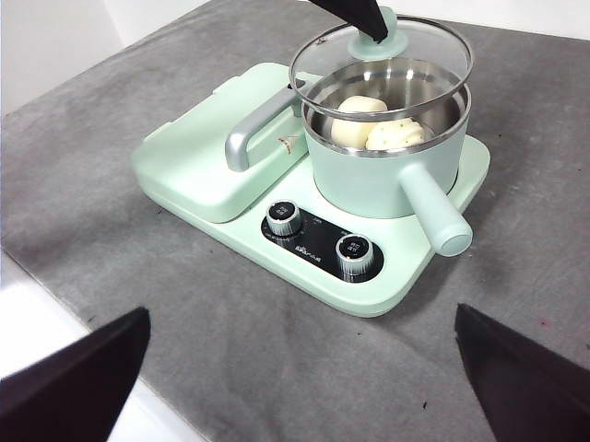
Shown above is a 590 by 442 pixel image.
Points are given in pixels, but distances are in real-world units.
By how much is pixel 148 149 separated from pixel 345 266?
10.99 inches

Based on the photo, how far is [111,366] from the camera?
0.102 metres

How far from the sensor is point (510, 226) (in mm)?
448

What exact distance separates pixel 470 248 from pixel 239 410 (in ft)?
0.912

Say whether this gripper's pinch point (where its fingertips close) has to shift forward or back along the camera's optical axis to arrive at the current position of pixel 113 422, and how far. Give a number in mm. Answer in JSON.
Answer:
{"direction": "back", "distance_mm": 17}

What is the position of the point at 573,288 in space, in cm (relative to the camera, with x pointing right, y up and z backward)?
(25.3, -6.4, -38.9)

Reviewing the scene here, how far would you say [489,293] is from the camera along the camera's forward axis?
0.399 metres

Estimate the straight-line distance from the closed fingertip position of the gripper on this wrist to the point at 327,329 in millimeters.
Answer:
286

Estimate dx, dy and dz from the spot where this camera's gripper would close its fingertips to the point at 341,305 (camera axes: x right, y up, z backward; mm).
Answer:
(33, -45, -240)

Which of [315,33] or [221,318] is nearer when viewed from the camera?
[221,318]

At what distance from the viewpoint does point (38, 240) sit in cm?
54.0

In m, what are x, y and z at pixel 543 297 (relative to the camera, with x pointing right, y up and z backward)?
(0.224, -0.073, -0.388)

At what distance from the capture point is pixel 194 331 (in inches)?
16.46

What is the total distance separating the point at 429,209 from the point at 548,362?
0.795 ft

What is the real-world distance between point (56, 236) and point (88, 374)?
0.523 meters

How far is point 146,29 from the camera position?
138.4 cm

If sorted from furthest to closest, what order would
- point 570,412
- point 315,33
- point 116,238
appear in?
point 315,33, point 116,238, point 570,412

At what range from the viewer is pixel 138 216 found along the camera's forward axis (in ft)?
1.779

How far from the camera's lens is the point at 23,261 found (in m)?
0.519

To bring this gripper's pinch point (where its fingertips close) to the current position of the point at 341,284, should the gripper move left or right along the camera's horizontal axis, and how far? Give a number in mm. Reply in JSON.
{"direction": "right", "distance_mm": 34}

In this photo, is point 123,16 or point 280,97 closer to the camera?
point 280,97

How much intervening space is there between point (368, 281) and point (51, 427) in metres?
0.302

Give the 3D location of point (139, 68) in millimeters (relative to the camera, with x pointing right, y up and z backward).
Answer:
(-325, 303, -836)

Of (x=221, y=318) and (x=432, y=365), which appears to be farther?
(x=221, y=318)

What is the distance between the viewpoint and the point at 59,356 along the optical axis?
9.2cm

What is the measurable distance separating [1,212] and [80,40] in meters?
1.051

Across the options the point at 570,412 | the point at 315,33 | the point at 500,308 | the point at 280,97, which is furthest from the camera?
the point at 315,33
